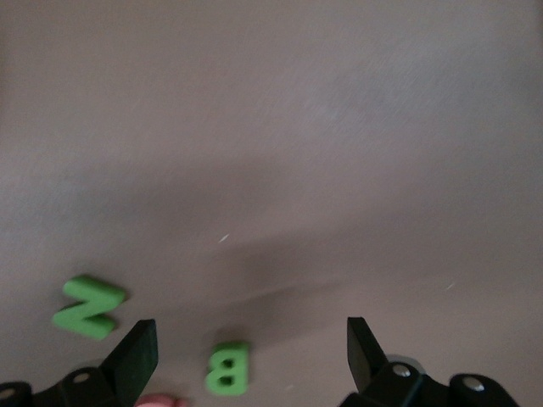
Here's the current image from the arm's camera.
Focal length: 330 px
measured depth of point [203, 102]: 18 cm
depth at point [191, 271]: 20 cm
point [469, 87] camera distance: 19 cm
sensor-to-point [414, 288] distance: 21 cm
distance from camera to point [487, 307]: 21 cm
